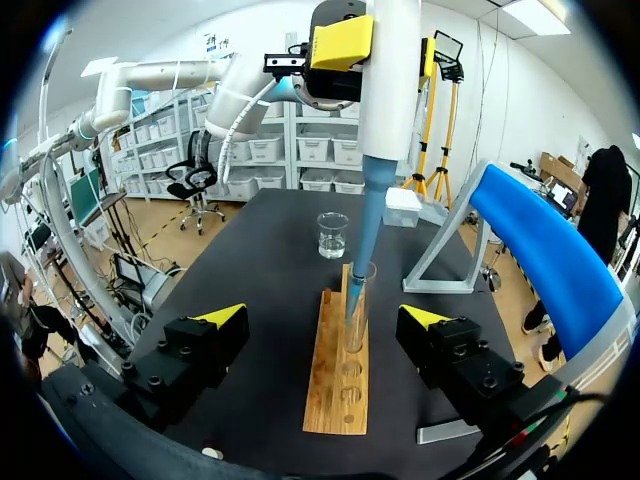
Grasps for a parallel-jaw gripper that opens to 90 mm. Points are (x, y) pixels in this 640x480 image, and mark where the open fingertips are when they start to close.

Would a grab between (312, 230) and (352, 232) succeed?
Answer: Yes

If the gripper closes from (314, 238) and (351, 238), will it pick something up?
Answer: Yes

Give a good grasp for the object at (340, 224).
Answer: [[312, 231], [351, 232]]

